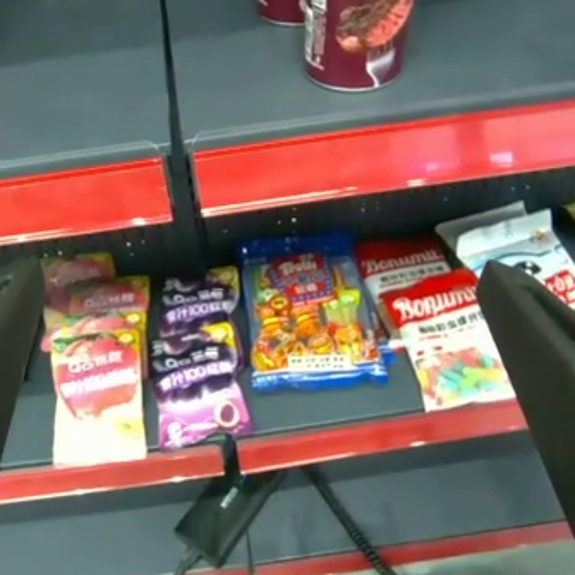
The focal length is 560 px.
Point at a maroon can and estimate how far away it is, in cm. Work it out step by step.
Location: (357, 12)
Endpoints: (306, 37), (404, 37)
Size in pixels = 404 - 306 = 98 px
Actual size ≈ 6.0 cm
Distance from the camera = focal length * actual size / size in pixels = 560 * 6.0 / 98 = 34.3 cm
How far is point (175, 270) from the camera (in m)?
0.834
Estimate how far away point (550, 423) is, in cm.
10.2
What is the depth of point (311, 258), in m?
0.773
